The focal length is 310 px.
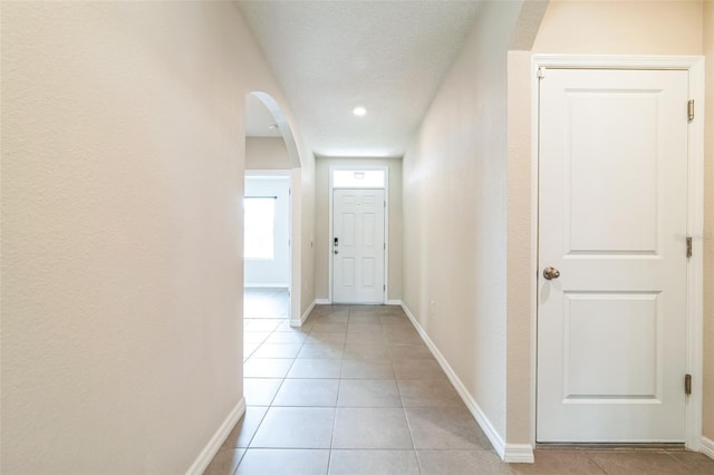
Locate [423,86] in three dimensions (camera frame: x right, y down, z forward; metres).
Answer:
(0.59, -1.34, 2.75)

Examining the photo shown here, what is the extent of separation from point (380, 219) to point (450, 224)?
9.32 feet

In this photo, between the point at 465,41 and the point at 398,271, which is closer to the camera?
the point at 465,41

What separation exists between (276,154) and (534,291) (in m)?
3.74

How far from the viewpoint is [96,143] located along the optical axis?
850mm

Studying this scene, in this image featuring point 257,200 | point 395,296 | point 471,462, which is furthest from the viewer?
point 257,200

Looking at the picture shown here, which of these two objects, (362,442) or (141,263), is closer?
(141,263)

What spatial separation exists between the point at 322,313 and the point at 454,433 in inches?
118

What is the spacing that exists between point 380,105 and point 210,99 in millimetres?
2017

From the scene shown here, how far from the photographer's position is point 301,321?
3973mm

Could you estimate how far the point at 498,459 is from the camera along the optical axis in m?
1.55

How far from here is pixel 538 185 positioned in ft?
5.29

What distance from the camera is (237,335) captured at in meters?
1.87

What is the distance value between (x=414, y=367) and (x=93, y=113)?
8.66 feet

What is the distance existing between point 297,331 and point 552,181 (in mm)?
3033

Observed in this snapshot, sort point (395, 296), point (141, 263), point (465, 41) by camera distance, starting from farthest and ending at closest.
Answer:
point (395, 296) > point (465, 41) > point (141, 263)

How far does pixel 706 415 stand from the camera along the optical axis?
5.25ft

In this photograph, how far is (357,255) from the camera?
5.27m

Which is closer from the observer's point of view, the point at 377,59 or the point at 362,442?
the point at 362,442

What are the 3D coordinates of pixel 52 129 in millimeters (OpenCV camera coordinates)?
(-720, -255, 735)

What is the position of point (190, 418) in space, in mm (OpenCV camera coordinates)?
(-722, 785, 1345)

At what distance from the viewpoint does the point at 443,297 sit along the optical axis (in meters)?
2.67

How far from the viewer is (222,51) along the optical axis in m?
1.62
